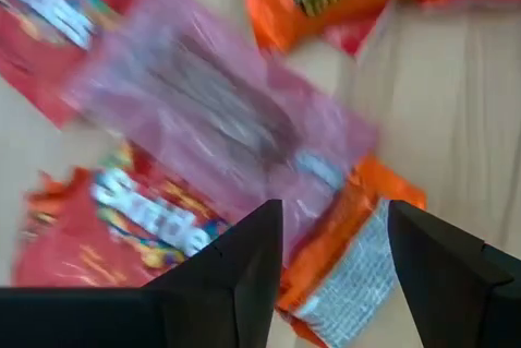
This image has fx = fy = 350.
Is the pink-purple wrapper at (214, 108) positioned less than 4 centimetres from the arm's fingertips? (yes/no) Answer: no
